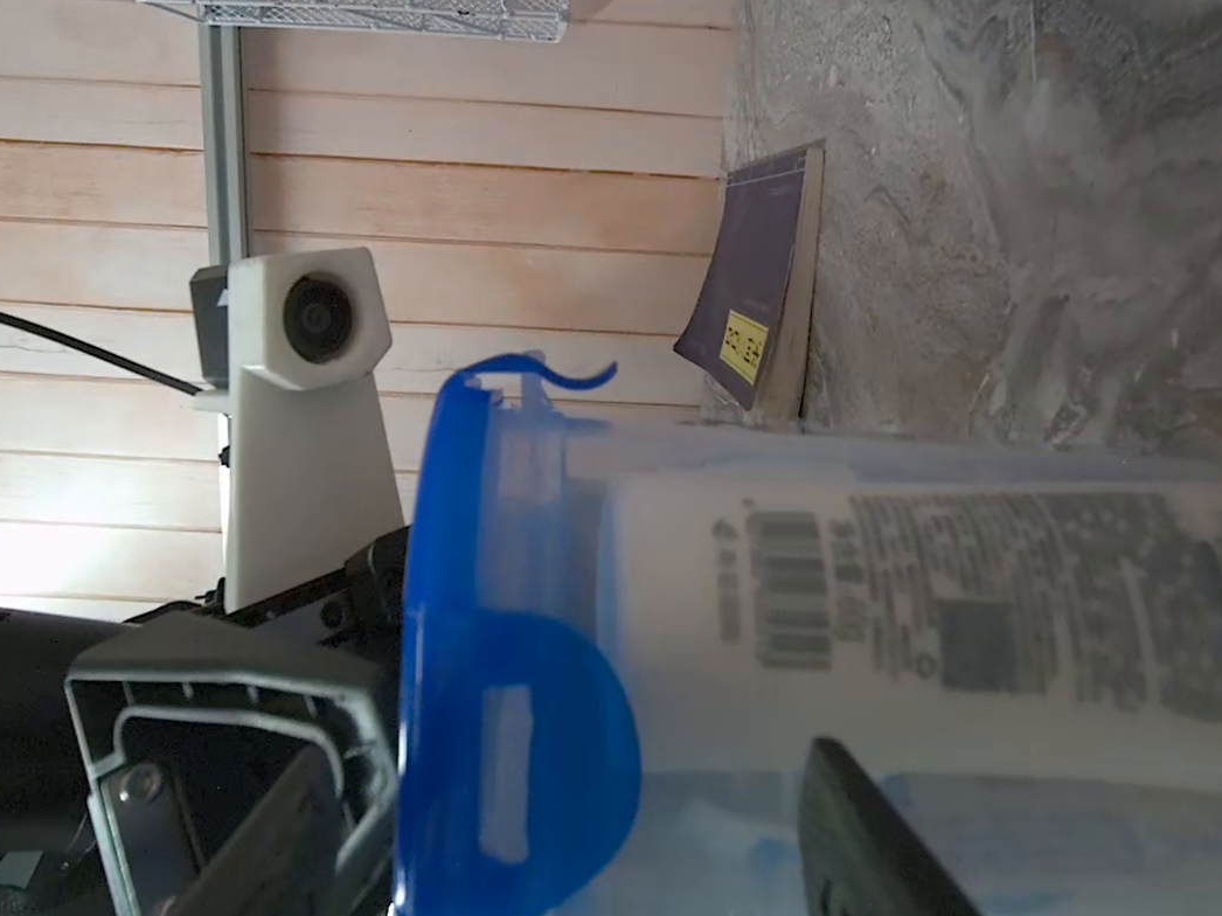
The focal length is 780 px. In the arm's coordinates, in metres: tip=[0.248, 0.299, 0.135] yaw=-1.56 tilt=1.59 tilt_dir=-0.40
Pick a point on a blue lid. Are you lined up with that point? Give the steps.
Blue lid: pixel (437, 528)
Spot straight below the gripper: (932, 811)
Gap right in the picture ~ 0.027 m, after correcting for the viewing angle (in raw pixels, the point is left of the landing spot)
Gap up in the picture ~ 0.008 m
Picture right, in the arm's axes = (cos(yaw), sin(yaw)) = (cos(-1.56), sin(-1.56)) = (0.011, -1.000)
Picture up, in the arm's axes = (-sin(yaw), cos(yaw)) = (1.000, 0.011)
Move = gap right * picture right + gap up * picture up = 0.027 * (0.011, -1.000) + 0.008 * (1.000, 0.011) = (0.008, -0.027) m
New position = tip + move = (0.248, 0.299) + (0.008, -0.027) = (0.256, 0.272) m
Distance to move = sqrt(0.008**2 + (-0.027)**2) = 0.028 m
Lined up (within 0.02 m)? 0.028 >= 0.02, so no
